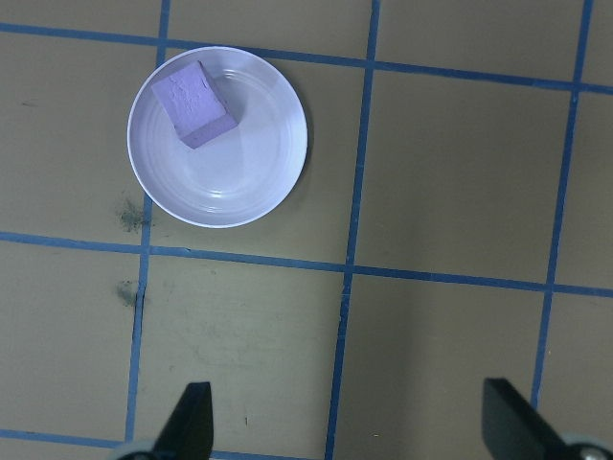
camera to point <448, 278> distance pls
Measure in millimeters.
About 526 millimeters
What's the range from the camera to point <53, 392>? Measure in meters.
About 0.526 meters
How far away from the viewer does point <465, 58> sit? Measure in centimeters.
About 51.5 centimeters
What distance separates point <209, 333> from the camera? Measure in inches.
About 20.7 inches
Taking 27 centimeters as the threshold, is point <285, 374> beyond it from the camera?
Yes
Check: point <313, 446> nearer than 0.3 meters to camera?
No
